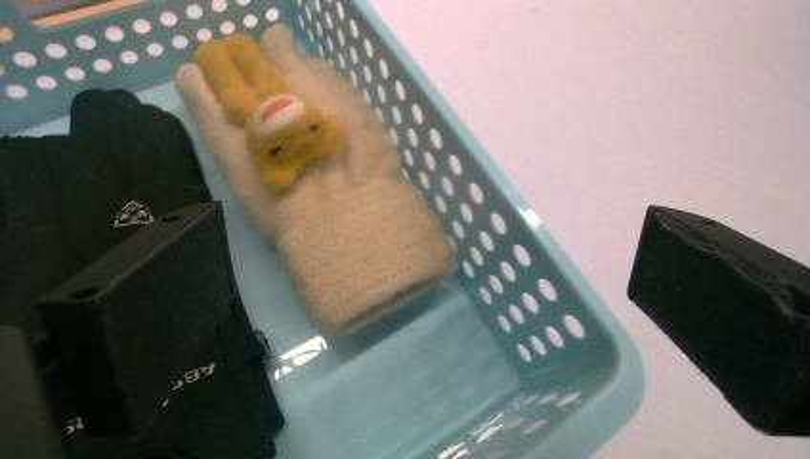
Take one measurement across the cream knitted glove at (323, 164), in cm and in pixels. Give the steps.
True span ≈ 7.6 cm
Edge pixels: (247, 209), (384, 130)
Span in pixels = √((384 - 247)² + (209 - 130)²) = 158 px
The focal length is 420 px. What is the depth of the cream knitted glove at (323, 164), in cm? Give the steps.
Depth = focal length × true span / span in pixels = 420 × 7.6 / 158 = 20.2 cm
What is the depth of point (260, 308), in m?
0.202
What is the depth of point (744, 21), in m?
0.337
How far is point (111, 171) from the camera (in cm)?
18.9
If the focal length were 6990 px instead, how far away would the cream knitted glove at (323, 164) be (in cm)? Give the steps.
Depth = focal length × true span / span in pixels = 6990 × 7.6 / 158 = 336.2 cm
